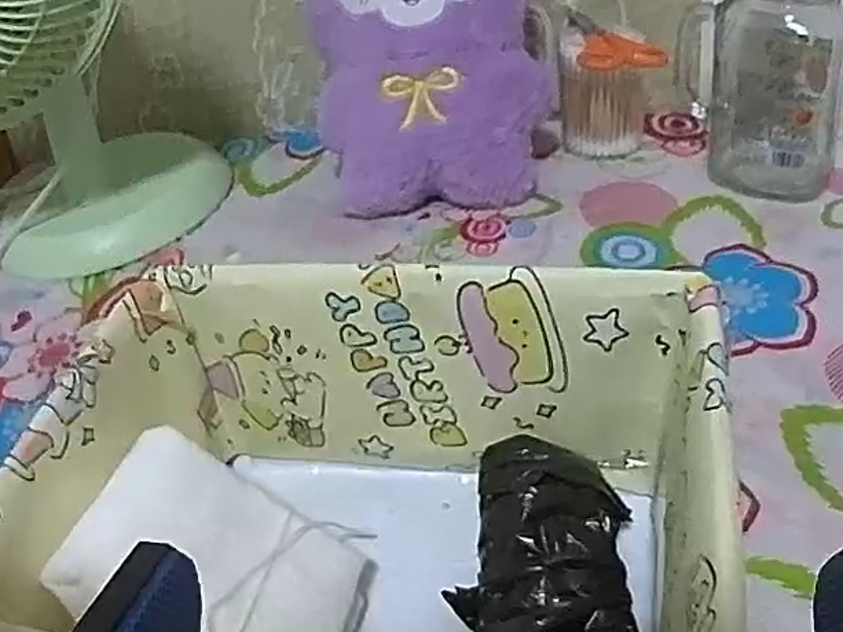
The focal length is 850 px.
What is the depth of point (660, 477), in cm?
26.3
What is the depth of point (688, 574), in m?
0.18
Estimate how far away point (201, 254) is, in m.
0.48
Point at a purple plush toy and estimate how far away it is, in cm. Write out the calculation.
Position in the image: (415, 6)
Endpoints: (319, 48), (523, 29)
Size in pixels = √((523 − 319)² + (48 − 29)²) = 205 px
True size ≈ 12.0 cm
Distance = focal length × true size ÷ size in pixels = 850 × 12.0 ÷ 205 = 49.8 cm
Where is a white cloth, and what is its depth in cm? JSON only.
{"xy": [278, 576], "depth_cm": 23.9}
